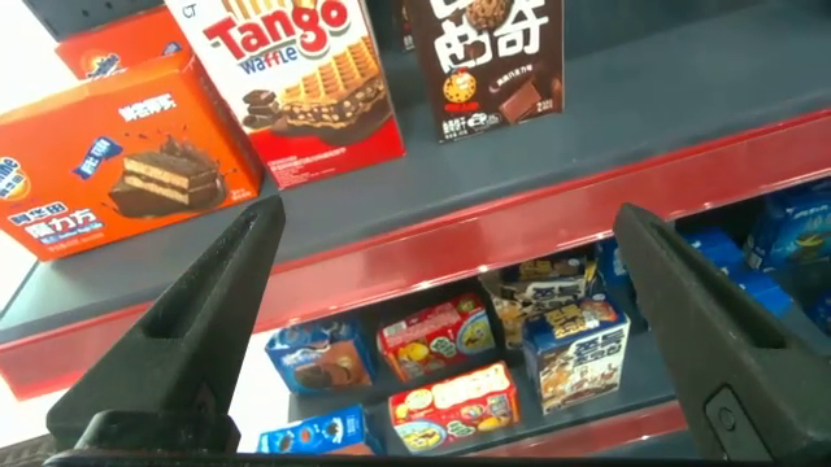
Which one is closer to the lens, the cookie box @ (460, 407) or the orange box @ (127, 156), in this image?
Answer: The orange box.
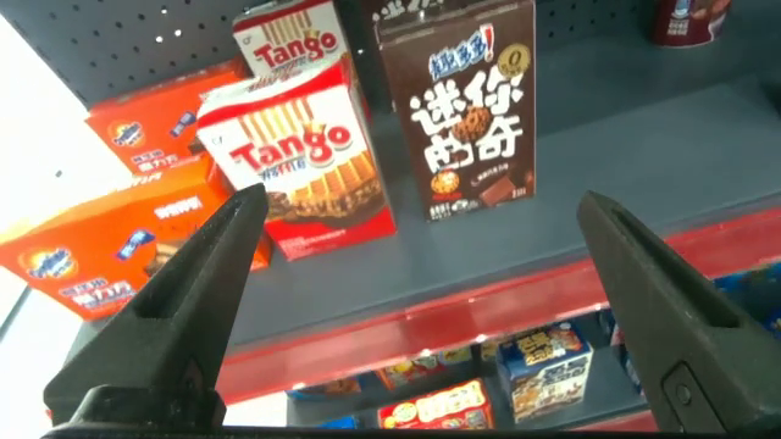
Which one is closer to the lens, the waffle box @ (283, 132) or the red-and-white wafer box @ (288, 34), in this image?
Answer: The waffle box.
